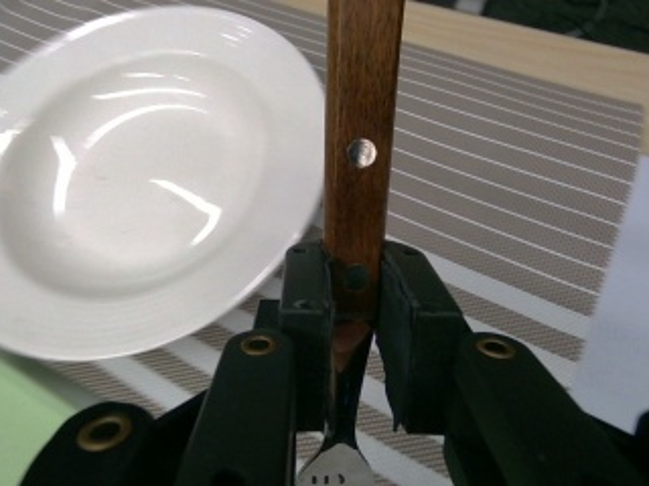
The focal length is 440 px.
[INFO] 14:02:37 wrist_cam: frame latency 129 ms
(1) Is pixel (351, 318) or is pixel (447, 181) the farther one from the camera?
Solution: pixel (447, 181)
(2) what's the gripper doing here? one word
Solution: Grasping
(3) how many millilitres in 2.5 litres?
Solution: 2500 ml
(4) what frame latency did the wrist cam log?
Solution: 129 ms
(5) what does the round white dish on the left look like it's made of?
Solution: It looks like glazed ceramic.
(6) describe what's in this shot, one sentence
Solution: A black gripper holds a metal utensil by its wooden handle above a striped placemat, next to a shiny white plate.
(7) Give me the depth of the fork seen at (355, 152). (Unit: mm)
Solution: 78 millimeters
